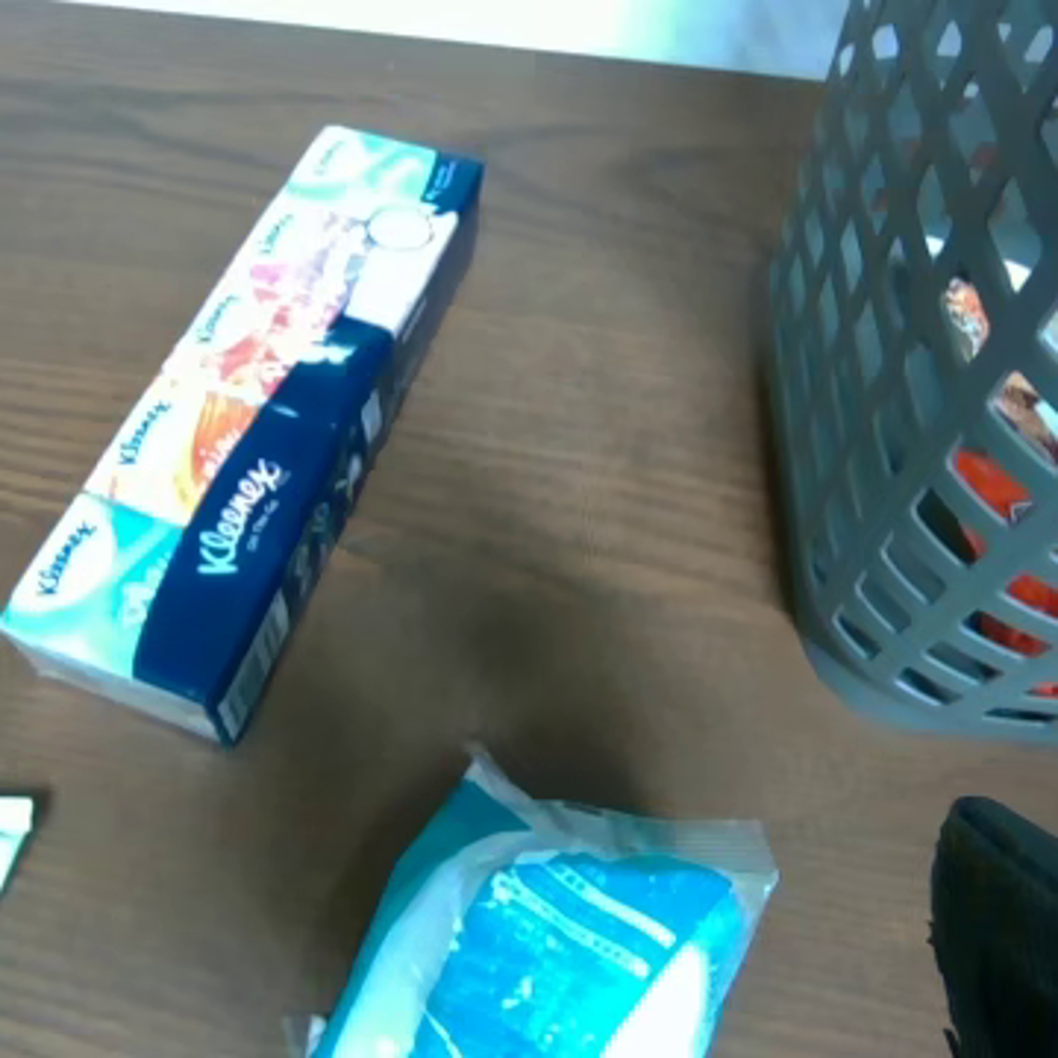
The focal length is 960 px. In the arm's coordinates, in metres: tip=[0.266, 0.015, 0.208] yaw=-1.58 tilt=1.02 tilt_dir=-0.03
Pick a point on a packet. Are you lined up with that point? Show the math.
Packet: pixel (565, 921)
Spot straight below the gripper: (370, 1027)
Offset right in the image ≈ 0.049 m
Offset up in the image ≈ 0.023 m
Image right, in the arm's axes = (cos(yaw), sin(yaw)) = (cos(-1.58), sin(-1.58)) = (-0.009, -1.000)
Image up, in the arm's axes = (-sin(yaw), cos(yaw)) = (1.000, -0.009)
Move = offset right × image right + offset up × image up = 0.049 × (-0.009, -1.000) + 0.023 × (1.000, -0.009) = (0.023, -0.049) m
Target = tip + move = (0.266, 0.015) + (0.023, -0.049) = (0.289, -0.034) m
Distance to move = √(0.023² + (-0.049)²) = 0.054 m
Lined up (within 0.02 m)? 0.054 ≥ 0.02, so no
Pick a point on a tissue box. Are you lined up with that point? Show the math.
Tissue box: pixel (168, 583)
Spot straight below the gripper: (370, 1027)
Offset right in the image ≈ -0.065 m
Offset up in the image ≈ 0.123 m
Image right, in the arm's axes = (cos(yaw), sin(yaw)) = (cos(-1.58), sin(-1.58)) = (-0.009, -1.000)
Image up, in the arm's axes = (-sin(yaw), cos(yaw)) = (1.000, -0.009)
Move = offset right × image right + offset up × image up = -0.065 × (-0.009, -1.000) + 0.123 × (1.000, -0.009) = (0.124, 0.064) m
Target = tip + move = (0.266, 0.015) + (0.124, 0.064) = (0.390, 0.079) m
Distance to move = √(0.124² + 0.064²) = 0.140 m
Lined up (within 0.02 m)? 0.140 ≥ 0.02, so no
